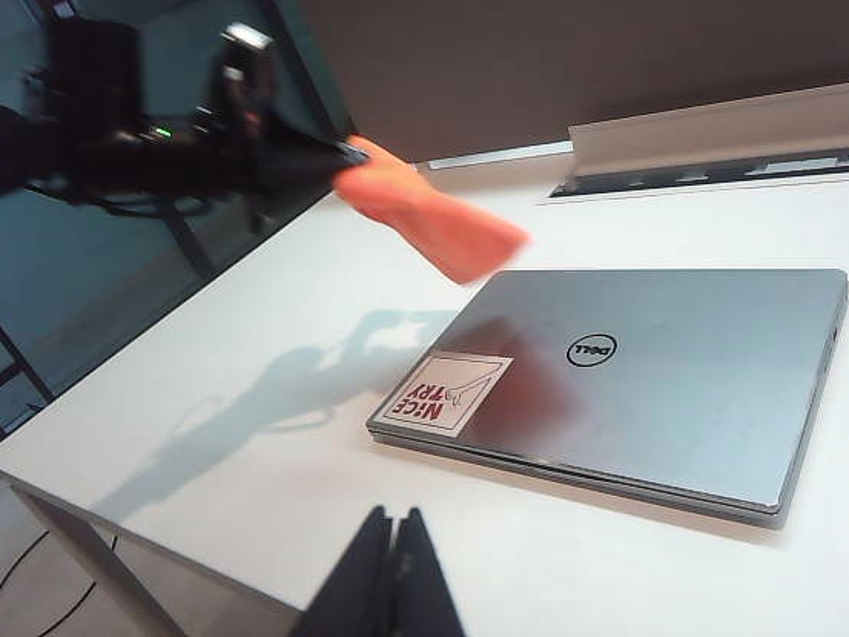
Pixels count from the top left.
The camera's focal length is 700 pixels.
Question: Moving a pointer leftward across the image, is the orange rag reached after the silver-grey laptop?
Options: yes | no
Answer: yes

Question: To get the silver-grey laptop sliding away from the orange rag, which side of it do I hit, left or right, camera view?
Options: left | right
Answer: left

